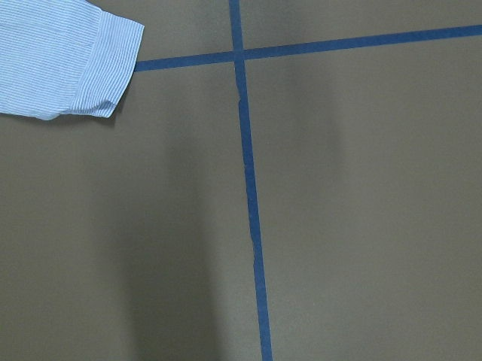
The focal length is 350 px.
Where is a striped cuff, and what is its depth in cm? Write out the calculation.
Position in the image: (109, 69)
Opposite edges: (93, 115), (124, 18)
Span in pixels = sqrt((124 - 93)**2 + (115 - 18)**2) = 102 px
Real span ~ 10.2 cm
Distance = focal length * real span / span in pixels = 350 * 10.2 / 102 = 35.0 cm
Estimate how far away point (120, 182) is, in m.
0.34
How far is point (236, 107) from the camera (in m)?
0.34
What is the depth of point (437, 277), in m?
0.34
